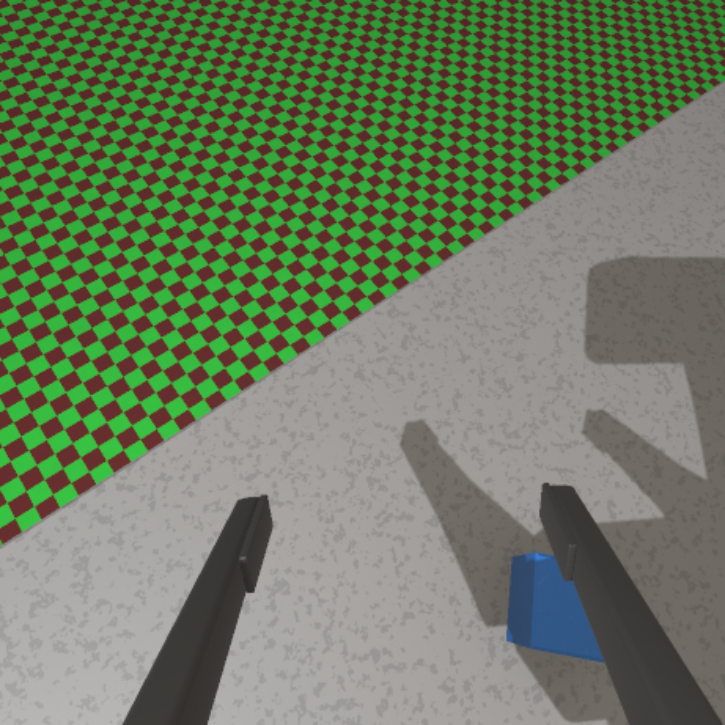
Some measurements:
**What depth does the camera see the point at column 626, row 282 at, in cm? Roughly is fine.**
27cm

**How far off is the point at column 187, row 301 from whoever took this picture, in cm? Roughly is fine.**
106cm

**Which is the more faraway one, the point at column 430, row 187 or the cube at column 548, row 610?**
the point at column 430, row 187

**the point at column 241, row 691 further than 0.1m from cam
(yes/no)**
yes

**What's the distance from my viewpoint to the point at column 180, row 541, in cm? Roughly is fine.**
21cm

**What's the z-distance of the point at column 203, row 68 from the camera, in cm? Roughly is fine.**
133cm

